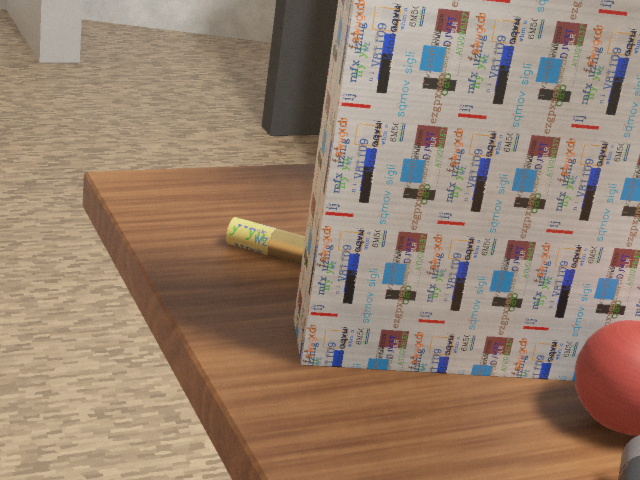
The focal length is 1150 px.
How far away does the battery at pixel 265,240 sit from the point where this was shot? In m, please. Answer: roughly 0.744m
How far away does point 528,323 sit from the point where this was shot? In m, please. Answer: roughly 0.639m
How far away does point 441,105 sit from the point where this was shot? In m, please. Answer: roughly 0.577m
How far away does point 595,214 sit from the point where this was shot? In m, please. Answer: roughly 0.613m
How far away does point 71,197 sit from the point where this was shot? In m, please. Answer: roughly 2.813m
